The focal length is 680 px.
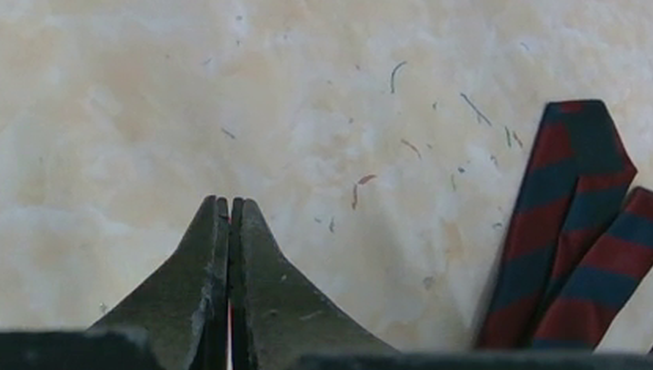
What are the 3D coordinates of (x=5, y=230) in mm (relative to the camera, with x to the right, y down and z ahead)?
(-112, 16, 226)

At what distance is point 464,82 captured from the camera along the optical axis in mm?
378

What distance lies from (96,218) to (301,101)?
11.1 centimetres

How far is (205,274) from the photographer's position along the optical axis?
0.327 ft

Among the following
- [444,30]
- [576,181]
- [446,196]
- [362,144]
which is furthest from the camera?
[576,181]

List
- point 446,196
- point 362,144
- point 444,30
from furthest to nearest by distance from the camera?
1. point 444,30
2. point 446,196
3. point 362,144

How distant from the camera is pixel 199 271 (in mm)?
101

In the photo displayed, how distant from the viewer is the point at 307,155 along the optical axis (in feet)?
1.008

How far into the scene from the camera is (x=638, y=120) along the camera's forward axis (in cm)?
46.3

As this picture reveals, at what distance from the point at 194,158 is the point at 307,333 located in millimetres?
201

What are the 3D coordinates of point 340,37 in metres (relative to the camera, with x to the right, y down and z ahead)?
(0.006, -0.073, 0.335)

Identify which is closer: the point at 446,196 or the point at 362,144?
the point at 362,144

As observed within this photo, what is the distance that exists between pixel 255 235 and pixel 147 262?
14.5 centimetres

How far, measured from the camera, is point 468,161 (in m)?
0.365

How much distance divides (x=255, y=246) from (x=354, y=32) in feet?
0.797

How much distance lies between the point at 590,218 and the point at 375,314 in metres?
0.159

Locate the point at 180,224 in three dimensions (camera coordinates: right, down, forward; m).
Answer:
(-0.058, 0.015, 0.265)

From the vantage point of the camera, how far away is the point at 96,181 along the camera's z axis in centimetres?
24.8

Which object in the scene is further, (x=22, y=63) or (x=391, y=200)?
(x=391, y=200)

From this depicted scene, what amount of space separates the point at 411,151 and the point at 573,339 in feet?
0.404

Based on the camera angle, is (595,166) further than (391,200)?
Yes

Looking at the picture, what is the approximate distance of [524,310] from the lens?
357mm

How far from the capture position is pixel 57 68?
0.248 metres
